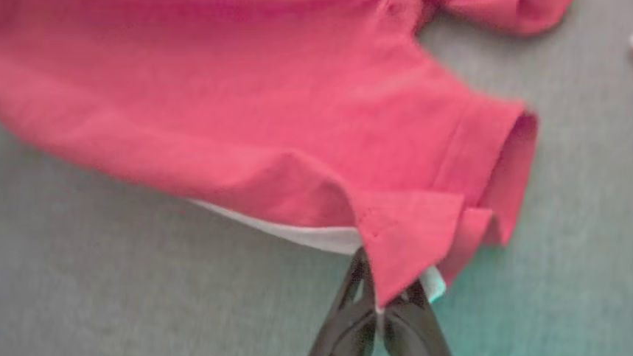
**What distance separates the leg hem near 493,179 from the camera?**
Approximately 129 mm.

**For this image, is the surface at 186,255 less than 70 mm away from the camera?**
No.

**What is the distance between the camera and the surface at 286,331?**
Approximately 128 mm.

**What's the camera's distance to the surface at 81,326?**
Approximately 149 mm.

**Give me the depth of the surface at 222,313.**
Approximately 137 mm.

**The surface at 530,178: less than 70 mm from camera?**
No.

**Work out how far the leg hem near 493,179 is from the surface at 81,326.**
Approximately 169 mm.

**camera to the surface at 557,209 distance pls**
Approximately 126 mm.

